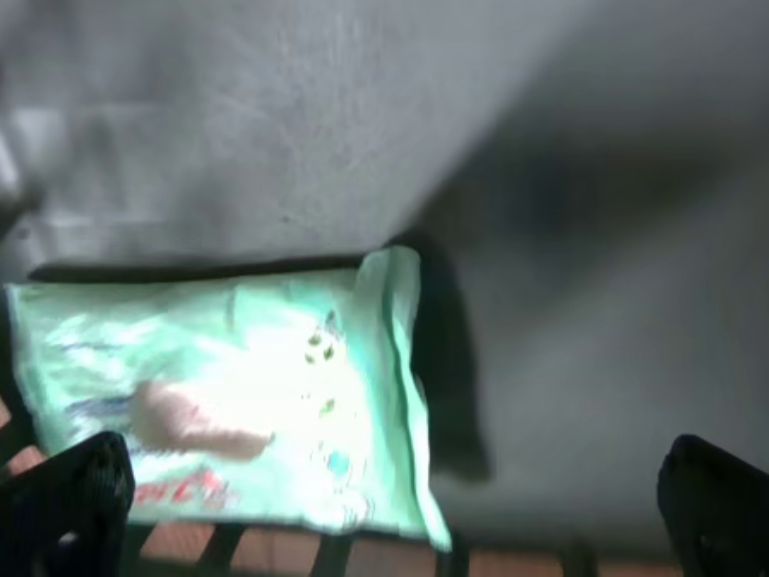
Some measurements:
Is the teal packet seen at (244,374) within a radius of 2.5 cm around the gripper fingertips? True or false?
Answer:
false
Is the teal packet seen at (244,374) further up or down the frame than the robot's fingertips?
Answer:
up
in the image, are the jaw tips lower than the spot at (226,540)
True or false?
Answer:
false
